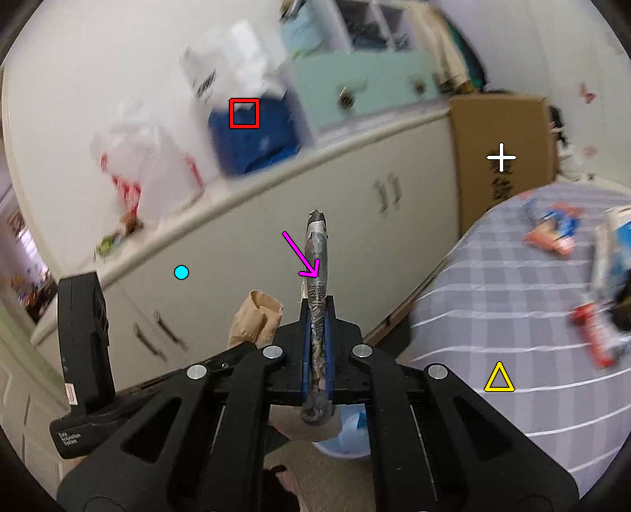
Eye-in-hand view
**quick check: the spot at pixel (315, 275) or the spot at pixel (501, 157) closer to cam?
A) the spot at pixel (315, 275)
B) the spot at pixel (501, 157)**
A

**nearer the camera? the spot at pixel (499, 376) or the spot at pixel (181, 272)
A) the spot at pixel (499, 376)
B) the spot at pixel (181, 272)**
A

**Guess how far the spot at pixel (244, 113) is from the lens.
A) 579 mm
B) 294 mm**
A

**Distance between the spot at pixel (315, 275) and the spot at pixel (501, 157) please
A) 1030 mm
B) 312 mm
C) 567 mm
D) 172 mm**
A

